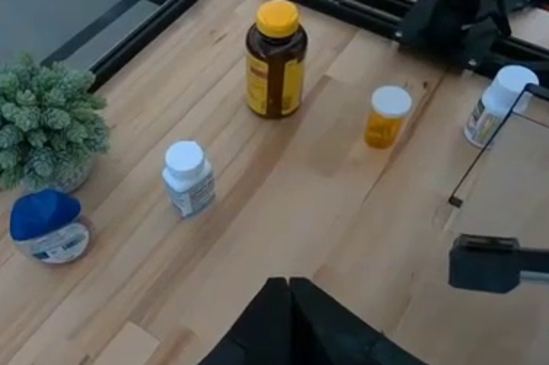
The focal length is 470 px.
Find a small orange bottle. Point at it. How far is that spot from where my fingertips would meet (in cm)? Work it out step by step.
Where the fingertips would meet: pixel (290, 303), depth: about 11.0 cm
Small orange bottle: pixel (390, 98), depth: about 54.5 cm
Forward = object depth - fingertip depth = 54.5 - 11.0 = 43.5 cm
Right of the fingertips: about 15.7 cm
Down from the fingertips: about -16.2 cm
Straight-line distance = sqrt(forward^2 + right^2 + down^2) = sqrt(43.5^2 + 15.7^2 + (-16.2)^2) = 49.0 cm
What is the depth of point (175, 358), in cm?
46.6
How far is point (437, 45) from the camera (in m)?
0.651
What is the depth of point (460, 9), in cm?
61.8
